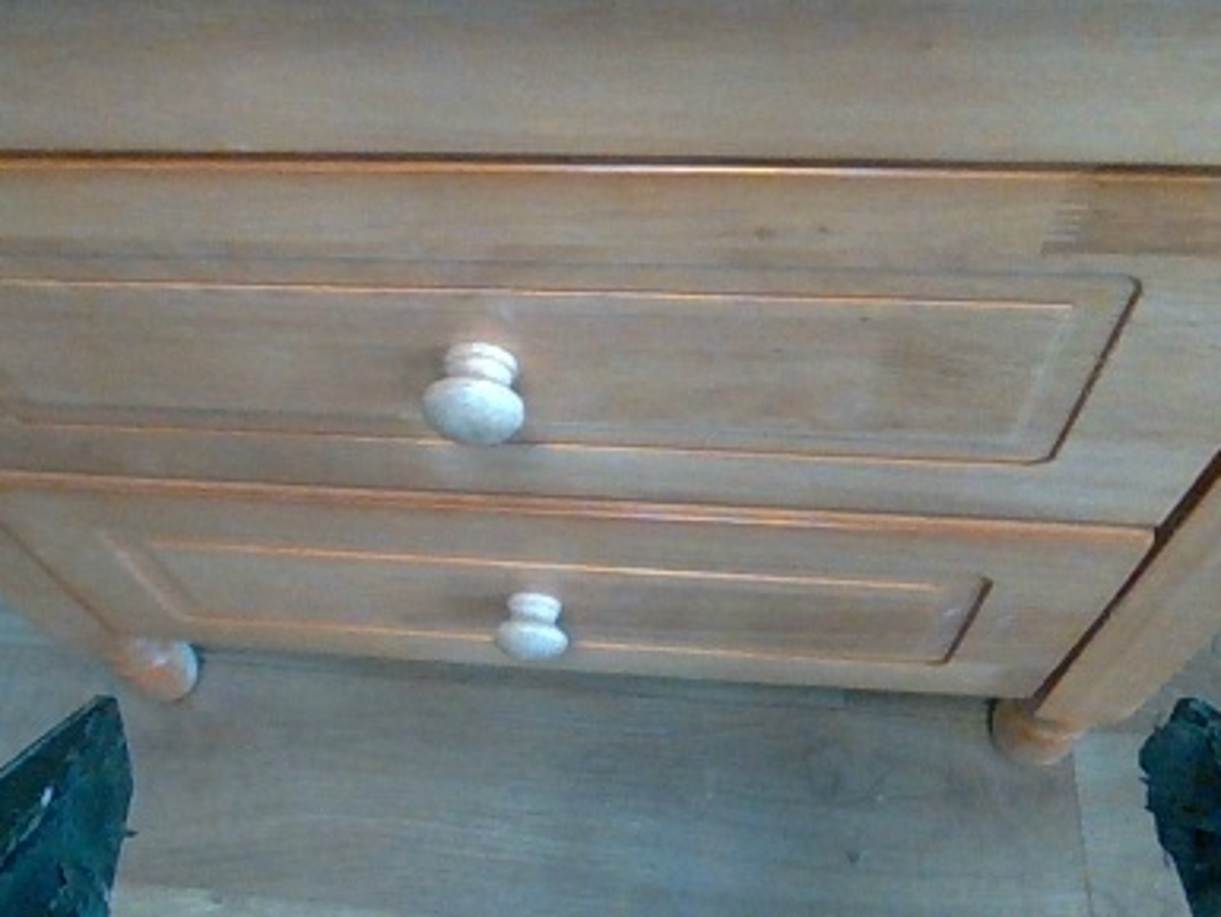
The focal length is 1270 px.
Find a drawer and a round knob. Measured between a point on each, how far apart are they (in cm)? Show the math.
Drawer: at (873, 604), depth ≈ 40.4 cm
Round knob: at (470, 407), depth ≈ 30.1 cm
Difference in the image plane ≈ 13.9 cm
Depth difference = 40.4 − 30.1 = 10.3 cm
Total distance = √(difference in the image plane² + depth difference²) = √(13.9² + 10.3²) = 17.3 cm
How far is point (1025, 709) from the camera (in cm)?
51.6
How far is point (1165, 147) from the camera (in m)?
0.215
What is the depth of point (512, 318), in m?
0.284
